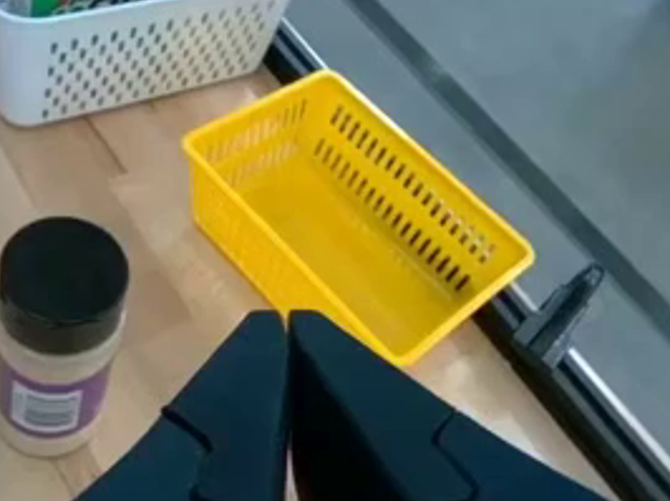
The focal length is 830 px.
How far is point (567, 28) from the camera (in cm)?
219.5
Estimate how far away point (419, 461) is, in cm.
6.6
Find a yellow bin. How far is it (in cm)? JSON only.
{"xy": [366, 242], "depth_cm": 45.5}
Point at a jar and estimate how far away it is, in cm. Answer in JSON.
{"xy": [64, 265], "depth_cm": 28.1}
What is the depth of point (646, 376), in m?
1.517
